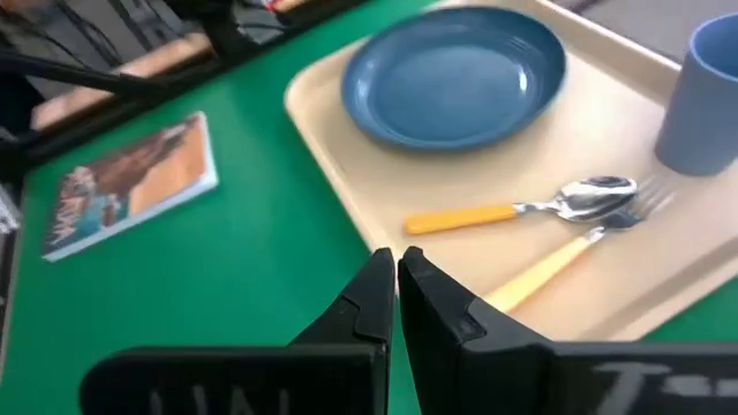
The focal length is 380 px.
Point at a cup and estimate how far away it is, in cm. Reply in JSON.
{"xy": [698, 134], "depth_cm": 29.5}
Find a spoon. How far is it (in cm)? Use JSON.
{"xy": [590, 197], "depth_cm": 32.9}
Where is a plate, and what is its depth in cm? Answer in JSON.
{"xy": [452, 80], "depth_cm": 44.5}
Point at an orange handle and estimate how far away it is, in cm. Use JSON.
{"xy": [427, 223], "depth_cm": 34.8}
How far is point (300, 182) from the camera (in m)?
0.42
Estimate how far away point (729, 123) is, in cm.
27.2
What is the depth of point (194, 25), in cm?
62.4
